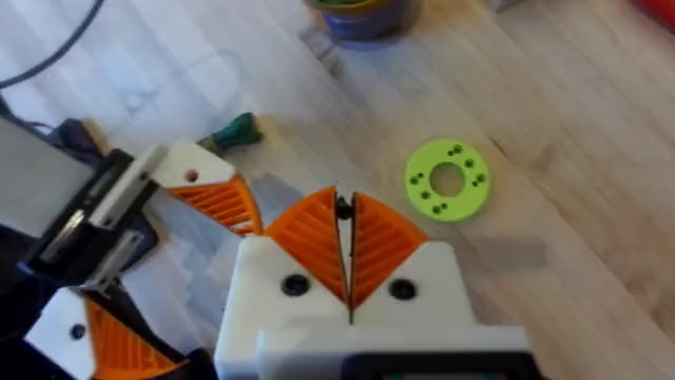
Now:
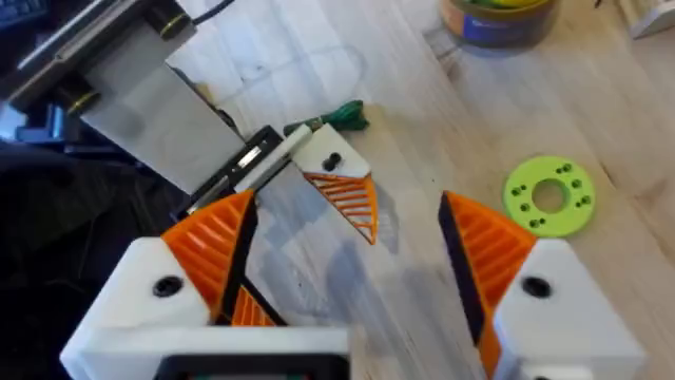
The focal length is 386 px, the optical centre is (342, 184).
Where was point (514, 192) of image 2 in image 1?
[413, 181]
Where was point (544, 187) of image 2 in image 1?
[442, 171]
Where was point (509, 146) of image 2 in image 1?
[402, 135]
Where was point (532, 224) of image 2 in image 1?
[435, 210]
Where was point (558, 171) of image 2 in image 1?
[450, 153]
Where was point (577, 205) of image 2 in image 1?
[474, 184]
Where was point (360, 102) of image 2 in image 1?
[249, 115]
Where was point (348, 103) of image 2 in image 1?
[238, 117]
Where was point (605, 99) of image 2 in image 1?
[484, 75]
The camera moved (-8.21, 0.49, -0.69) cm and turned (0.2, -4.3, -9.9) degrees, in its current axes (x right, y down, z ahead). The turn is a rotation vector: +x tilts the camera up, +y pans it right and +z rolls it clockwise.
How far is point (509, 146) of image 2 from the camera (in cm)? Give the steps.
In image 1: (402, 135)
Lens distortion: small
Corrected for the turn = (402, 135) rotated by (-0.2, 4.3, 9.9) degrees = (439, 149)
Parallax in x = 439 - 509 = -70 px
Pixels from centre = 439 - 342 = 97 px
Depth = (focal length · move right - pixels from centre · move ahead) / parallax = (386 · (-8.21) - 97 · (-0.69)) / (-70) = (-3169.06 - (-66.93)) / (-70) = -3102.13 / (-70) = 44.3 cm
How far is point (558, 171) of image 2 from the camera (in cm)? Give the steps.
In image 1: (450, 153)
Lens distortion: small
Corrected for the turn = (450, 153) rotated by (-0.2, 4.3, 9.9) degrees = (486, 176)
Parallax in x = 486 - 558 = -72 px
Pixels from centre = 486 - 342 = 144 px
Depth = (focal length · move right - pixels from centre · move ahead) / parallax = (386 · (-8.21) - 144 · (-0.69)) / (-72) = (-3169.06 - (-99.36)) / (-72) = -3069.7 / (-72) = 42.6 cm
